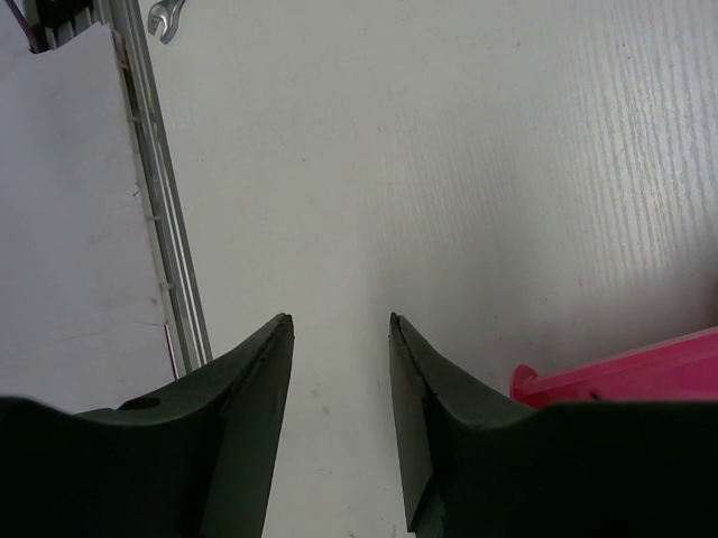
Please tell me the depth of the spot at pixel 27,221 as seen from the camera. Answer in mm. 496 mm.
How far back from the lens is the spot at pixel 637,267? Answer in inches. 9.3 in.
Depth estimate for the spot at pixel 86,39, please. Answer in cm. 41.4 cm.
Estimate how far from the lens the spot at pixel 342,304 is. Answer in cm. 32.2 cm.
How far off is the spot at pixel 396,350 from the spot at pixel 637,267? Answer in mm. 181 mm.
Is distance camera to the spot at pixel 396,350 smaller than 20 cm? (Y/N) Y.
